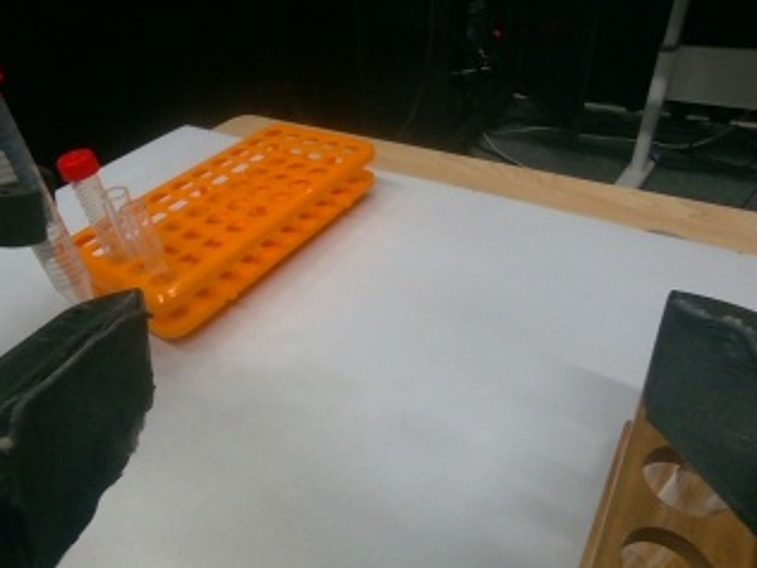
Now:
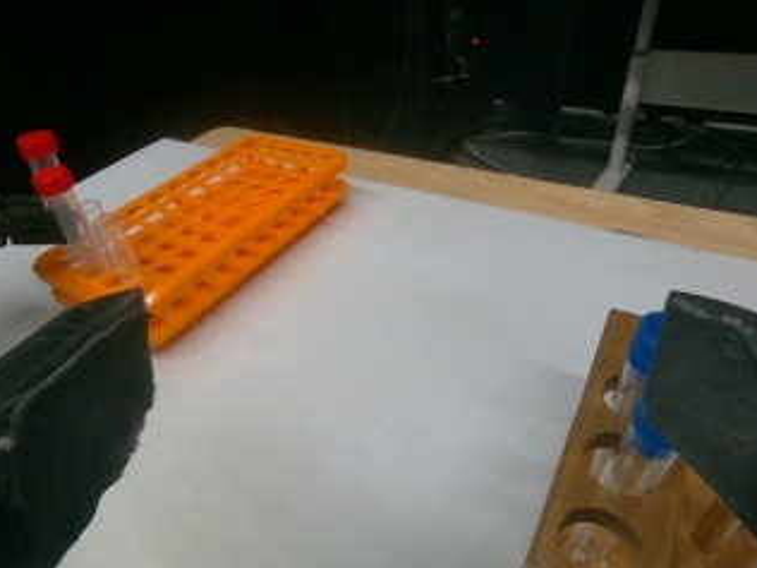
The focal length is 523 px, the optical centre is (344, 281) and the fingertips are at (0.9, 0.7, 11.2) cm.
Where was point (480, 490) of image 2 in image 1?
[516, 497]
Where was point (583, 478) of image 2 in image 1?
[644, 494]
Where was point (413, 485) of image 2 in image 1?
[445, 489]
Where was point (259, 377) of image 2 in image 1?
[284, 372]
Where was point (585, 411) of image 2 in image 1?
[643, 422]
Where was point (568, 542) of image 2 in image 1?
[629, 563]
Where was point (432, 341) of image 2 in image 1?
[463, 340]
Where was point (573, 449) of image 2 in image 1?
[631, 463]
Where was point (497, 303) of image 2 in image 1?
[530, 302]
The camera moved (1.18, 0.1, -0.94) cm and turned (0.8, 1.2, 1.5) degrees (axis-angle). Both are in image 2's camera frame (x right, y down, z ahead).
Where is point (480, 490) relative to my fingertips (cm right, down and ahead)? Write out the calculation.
Same point in image 1: (516, 497)
Lens distortion: small
With the camera's turn undone = (516, 497) rotated by (-0.8, -1.2, -1.5) degrees = (511, 500)
Parallax in x = 511 - 480 = 31 px
Pixels from centre = 511 - 344 = 167 px
Depth = (focal length * move right - pixels from centre * move ahead) / parallax = (523 * 1.18 - 167 * (-0.94)) / 31 = (617.14 - (-156.98)) / 31 = 774.12 / 31 = 25.0 cm
Right of the camera = (x - centre x) * depth / focal length = (480 - 344) * 25.0 / 523 = 6.5 cm
Down from the camera = (y - centre y) * depth / focal length = (490 - 281) * 25.0 / 523 = 10.0 cm
From the fingertips = (right, down, depth) - fingertips = (6.5, 10.0, 25.0) - (0.9, 0.7, 11.2) = (5.6, 9.3, 13.8) cm
Is that point where the fingertips would close? no
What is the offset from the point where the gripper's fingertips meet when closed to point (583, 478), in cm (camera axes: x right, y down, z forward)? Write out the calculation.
Same point in image 1: (644, 494)
Lens distortion: small
With the camera's turn undone = (644, 494) rotated by (-0.8, -1.2, -1.5) degrees = (637, 492)
Parallax in x = 637 - 583 = 54 px
Pixels from centre = 637 - 344 = 293 px
Depth = (focal length * move right - pixels from centre * move ahead) / parallax = (523 * 1.18 - 293 * (-0.94)) / 54 = (617.14 - (-275.42)) / 54 = 892.56 / 54 = 16.5 cm
Right of the camera = (x - centre x) * depth / focal length = (583 - 344) * 16.5 / 523 = 7.5 cm
Down from the camera = (y - centre y) * depth / focal length = (478 - 281) * 16.5 / 523 = 6.2 cm
From the fingertips = (right, down, depth) - fingertips = (7.5, 6.2, 16.5) - (0.9, 0.7, 11.2) = (6.6, 5.5, 5.3) cm
Is that point where the fingertips would close? no
